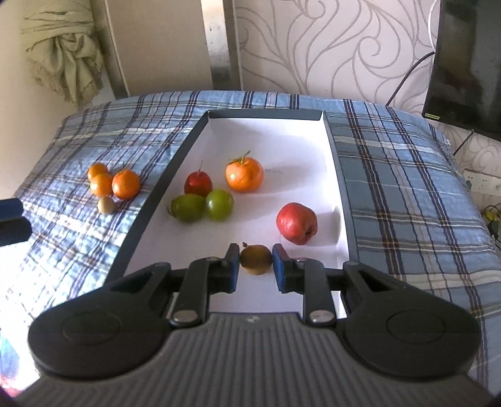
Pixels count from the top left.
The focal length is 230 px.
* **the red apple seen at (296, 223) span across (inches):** 1.4
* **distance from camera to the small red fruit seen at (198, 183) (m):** 0.229
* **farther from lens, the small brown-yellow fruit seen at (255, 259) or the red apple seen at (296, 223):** red apple
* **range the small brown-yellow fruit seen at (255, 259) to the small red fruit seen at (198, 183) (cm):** 12.0
